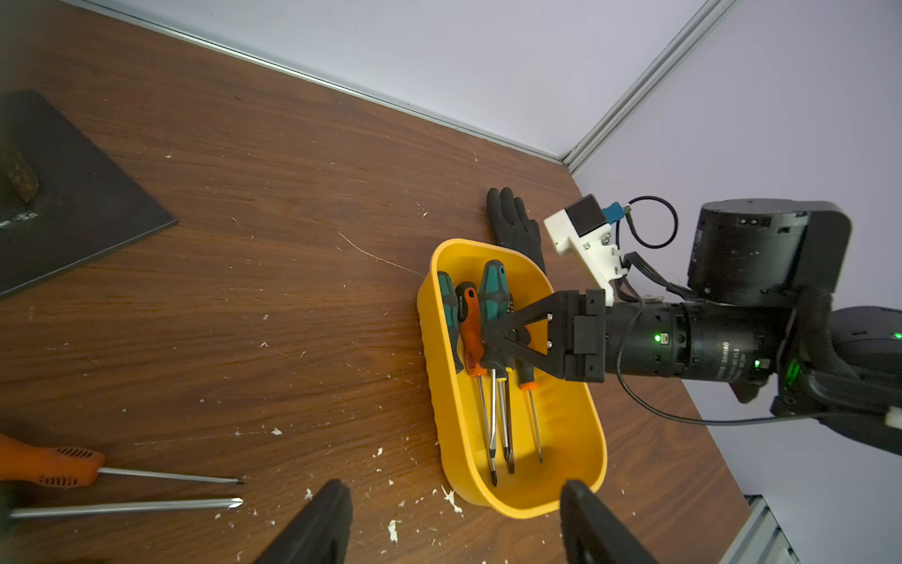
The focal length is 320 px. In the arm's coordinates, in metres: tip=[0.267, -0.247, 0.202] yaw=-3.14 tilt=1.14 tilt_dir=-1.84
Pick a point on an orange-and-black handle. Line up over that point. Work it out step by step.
Orange-and-black handle: pixel (470, 327)
Going straight down, the gripper lands at: (321, 515)
Gap right in the image ≈ 0.115 m
Gap up in the image ≈ 0.164 m
Image right, in the arm's axes = (cos(yaw), sin(yaw)) = (cos(-3.14), sin(-3.14)) = (-1.000, -0.002)
Image up, in the arm's axes = (-sin(yaw), cos(yaw)) = (0.002, -1.000)
Move = gap right · image right + gap up · image up = 0.115 · (-1.000, -0.002) + 0.164 · (0.002, -1.000) = (-0.115, -0.164) m
Target = tip + move = (0.267, -0.247) + (-0.115, -0.164) = (0.152, -0.411) m
Length of the move = √((-0.115)² + (-0.164)²) = 0.200 m
Lined up before the move (within 0.02 m)? 0.200 ≥ 0.02, so no
